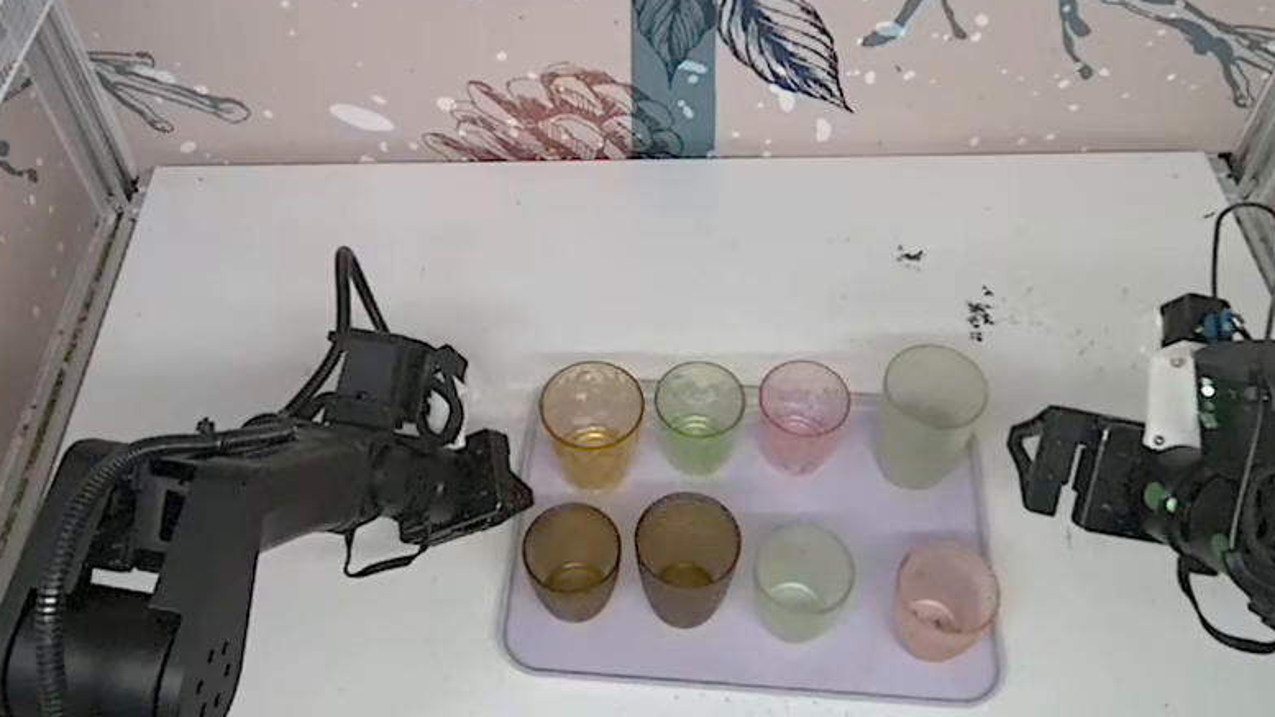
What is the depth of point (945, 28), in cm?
115.7
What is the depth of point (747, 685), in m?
0.89
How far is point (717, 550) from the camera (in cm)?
86.5
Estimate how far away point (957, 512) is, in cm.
97.9
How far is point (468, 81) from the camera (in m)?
1.19
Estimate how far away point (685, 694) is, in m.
0.89
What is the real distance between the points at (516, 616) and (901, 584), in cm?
29.1
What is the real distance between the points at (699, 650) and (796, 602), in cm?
8.5
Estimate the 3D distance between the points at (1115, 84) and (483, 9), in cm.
63.4
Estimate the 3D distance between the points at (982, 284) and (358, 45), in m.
0.64
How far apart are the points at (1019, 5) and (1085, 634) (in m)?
0.57
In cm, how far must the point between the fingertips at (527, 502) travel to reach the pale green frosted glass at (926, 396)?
33.3
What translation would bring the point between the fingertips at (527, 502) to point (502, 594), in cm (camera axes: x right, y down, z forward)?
-1.4, 6.0, -5.8
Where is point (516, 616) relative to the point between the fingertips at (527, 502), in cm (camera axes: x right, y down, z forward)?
-0.3, 7.4, -6.8
